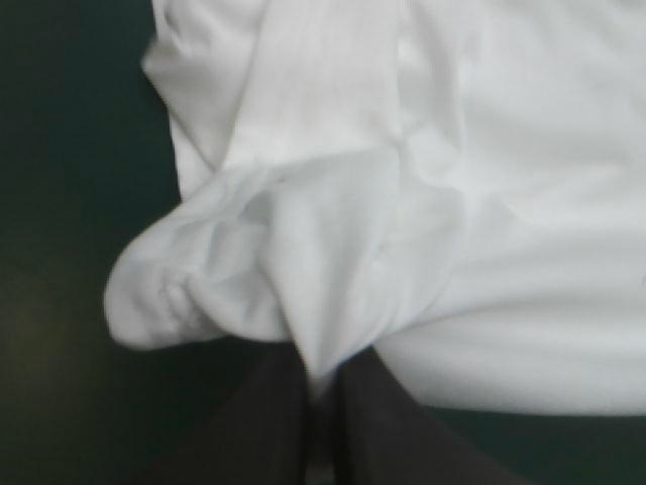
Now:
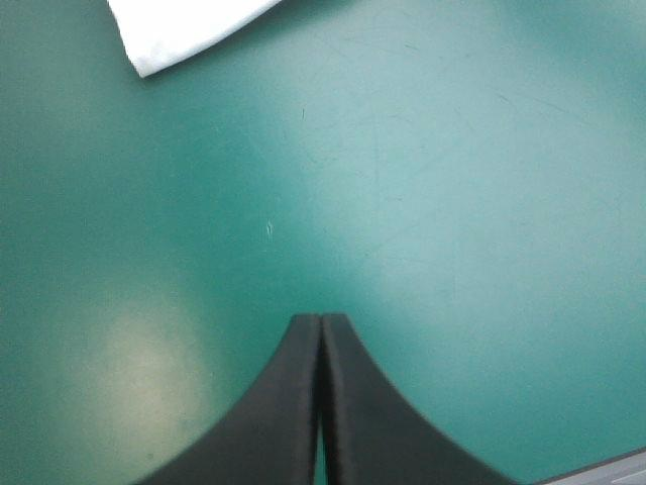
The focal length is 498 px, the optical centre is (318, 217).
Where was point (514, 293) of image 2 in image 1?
out of view
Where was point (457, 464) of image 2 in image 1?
on the gripper
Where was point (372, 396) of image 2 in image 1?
on the gripper
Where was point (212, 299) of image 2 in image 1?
out of view
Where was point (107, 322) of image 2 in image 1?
out of view
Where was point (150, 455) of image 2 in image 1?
out of view
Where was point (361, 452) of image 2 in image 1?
on the gripper
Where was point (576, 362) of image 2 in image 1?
out of view
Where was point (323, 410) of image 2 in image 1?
on the gripper
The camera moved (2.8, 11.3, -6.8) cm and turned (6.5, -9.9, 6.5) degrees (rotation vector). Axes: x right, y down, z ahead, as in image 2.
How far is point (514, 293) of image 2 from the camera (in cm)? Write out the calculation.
Same point in image 1: out of view, so can't triangulate
Depth by eye ≈ 26.7 cm
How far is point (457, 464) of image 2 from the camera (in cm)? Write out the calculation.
Same point in image 1: it moves with the camera, so can't triangulate
Depth by eye ≈ 6.2 cm
